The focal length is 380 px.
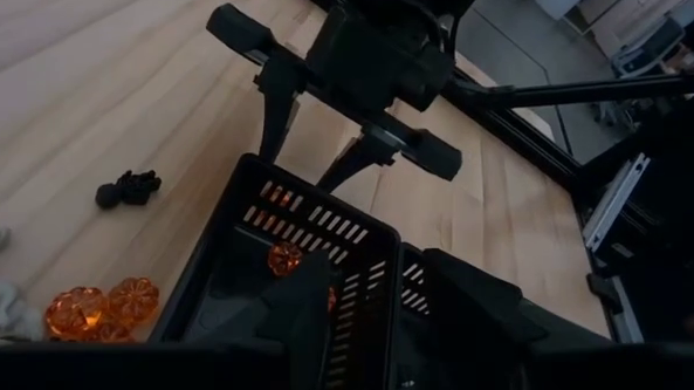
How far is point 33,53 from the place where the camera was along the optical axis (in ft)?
0.796

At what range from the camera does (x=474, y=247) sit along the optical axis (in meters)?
0.382

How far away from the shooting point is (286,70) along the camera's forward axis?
0.778 feet

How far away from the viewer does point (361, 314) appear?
233 millimetres

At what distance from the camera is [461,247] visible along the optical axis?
1.215 ft

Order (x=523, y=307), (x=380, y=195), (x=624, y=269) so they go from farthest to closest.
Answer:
(x=624, y=269)
(x=380, y=195)
(x=523, y=307)

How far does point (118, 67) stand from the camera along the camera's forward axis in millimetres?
272

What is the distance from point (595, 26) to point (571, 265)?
17.753 ft

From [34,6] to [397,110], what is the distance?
1.093ft

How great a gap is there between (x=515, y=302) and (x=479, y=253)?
328mm

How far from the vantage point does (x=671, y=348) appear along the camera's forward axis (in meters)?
0.036

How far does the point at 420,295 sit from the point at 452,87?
34.9cm

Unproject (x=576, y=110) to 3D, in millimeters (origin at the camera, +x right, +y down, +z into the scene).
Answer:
(2318, -851, 3812)

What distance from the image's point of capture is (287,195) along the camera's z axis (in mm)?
235

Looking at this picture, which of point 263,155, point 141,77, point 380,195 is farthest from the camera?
point 380,195

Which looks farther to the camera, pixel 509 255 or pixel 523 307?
pixel 509 255

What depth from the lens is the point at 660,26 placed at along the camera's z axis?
156.74 inches

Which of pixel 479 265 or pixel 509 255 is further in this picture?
pixel 509 255

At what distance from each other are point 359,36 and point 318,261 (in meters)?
0.132

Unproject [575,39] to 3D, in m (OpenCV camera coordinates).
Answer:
(3.129, -2.134, 5.178)

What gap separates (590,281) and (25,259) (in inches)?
21.52

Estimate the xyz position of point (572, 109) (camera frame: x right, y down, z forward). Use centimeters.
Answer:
(223.8, -84.6, 373.9)

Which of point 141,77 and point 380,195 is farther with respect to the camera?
point 380,195
